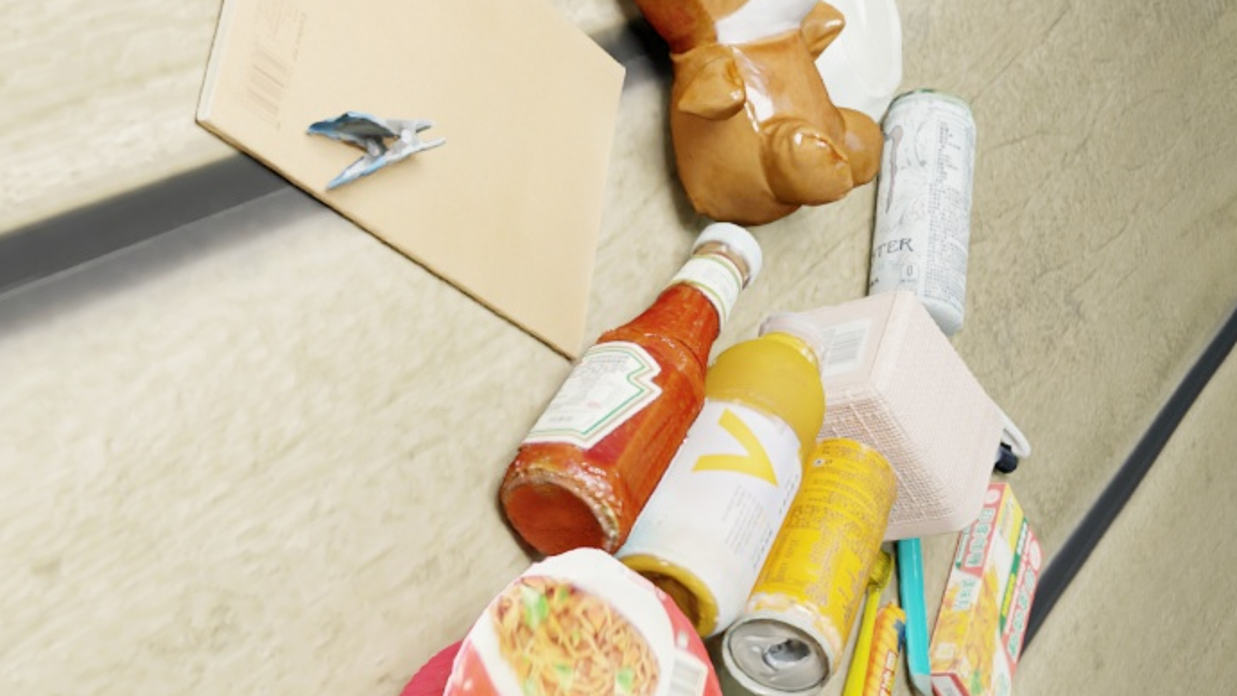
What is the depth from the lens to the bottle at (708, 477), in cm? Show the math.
Opposite edges: (811, 322), (672, 599)
Physical size across the view ≈ 14.8 cm
Size in the image = √((811 − 672)² + (599 − 322)²) = 310 px
Focal length ≈ 1650 px
Depth = focal length × physical size / size in the image = 1650 × 14.8 / 310 = 78.8 cm
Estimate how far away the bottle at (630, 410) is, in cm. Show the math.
Opposite edges: (730, 224), (536, 555)
Physical size across the view ≈ 17.4 cm
Size in the image = √((730 − 536)² + (555 − 224)²) = 384 px
Depth = focal length × physical size / size in the image = 1650 × 17.4 / 384 = 74.8 cm
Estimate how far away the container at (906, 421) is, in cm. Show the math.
Opposite edges: (827, 305), (963, 530)
Physical size across the view ≈ 14.4 cm
Size in the image = √((963 − 827)² + (530 − 305)²) = 263 px
Depth = focal length × physical size / size in the image = 1650 × 14.4 / 263 = 90.3 cm
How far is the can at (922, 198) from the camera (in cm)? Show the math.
Opposite edges: (960, 98), (944, 333)
Physical size across the view ≈ 14.3 cm
Size in the image = √((960 − 944)² + (333 − 98)²) = 236 px
Depth = focal length × physical size / size in the image = 1650 × 14.3 / 236 = 100.0 cm
